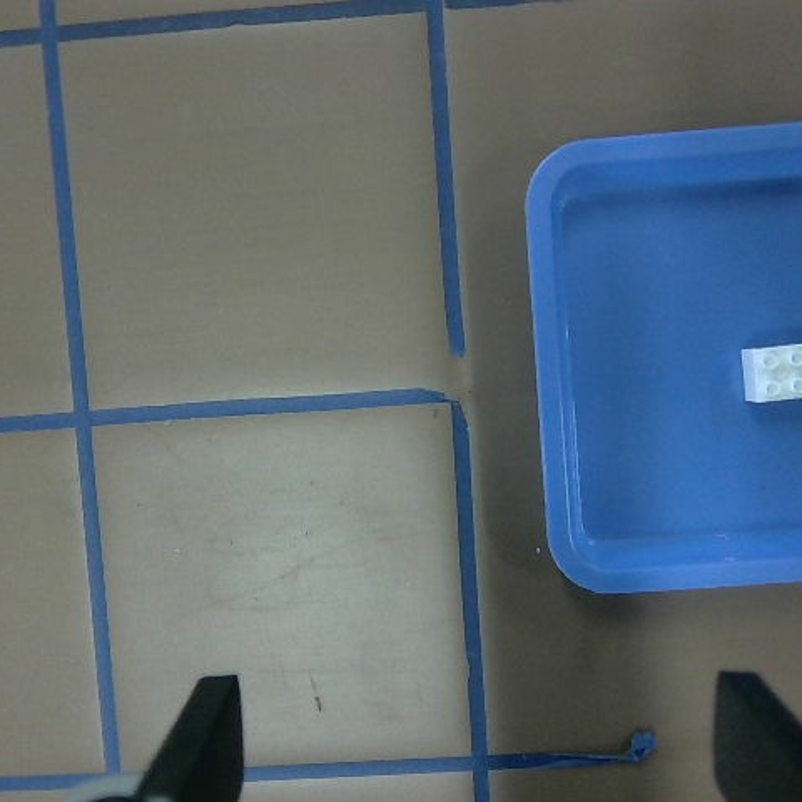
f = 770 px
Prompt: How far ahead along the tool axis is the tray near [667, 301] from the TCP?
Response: about 33.3cm

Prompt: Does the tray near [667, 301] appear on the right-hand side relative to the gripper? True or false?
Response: true

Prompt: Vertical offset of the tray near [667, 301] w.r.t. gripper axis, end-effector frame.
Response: up: 8.4cm

